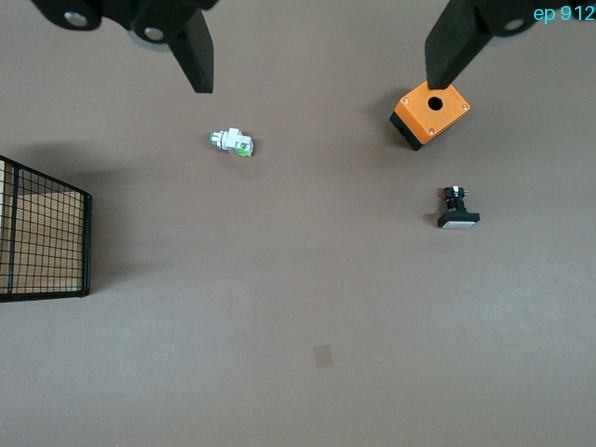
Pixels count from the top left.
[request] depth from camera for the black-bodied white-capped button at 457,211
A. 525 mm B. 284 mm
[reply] A. 525 mm
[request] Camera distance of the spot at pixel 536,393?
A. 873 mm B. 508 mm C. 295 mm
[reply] B. 508 mm
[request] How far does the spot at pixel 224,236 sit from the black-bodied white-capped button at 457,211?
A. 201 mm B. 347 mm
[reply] B. 347 mm
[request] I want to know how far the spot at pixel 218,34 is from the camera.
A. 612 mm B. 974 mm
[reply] A. 612 mm
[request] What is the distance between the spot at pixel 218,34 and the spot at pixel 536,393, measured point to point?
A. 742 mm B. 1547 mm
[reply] A. 742 mm
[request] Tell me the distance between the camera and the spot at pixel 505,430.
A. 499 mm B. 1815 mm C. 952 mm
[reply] A. 499 mm
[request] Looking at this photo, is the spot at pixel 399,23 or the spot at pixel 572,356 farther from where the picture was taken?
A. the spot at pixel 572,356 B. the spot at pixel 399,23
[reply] B. the spot at pixel 399,23
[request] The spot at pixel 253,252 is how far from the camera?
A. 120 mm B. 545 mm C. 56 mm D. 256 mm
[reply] B. 545 mm
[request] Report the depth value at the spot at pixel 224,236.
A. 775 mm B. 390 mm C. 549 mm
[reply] C. 549 mm
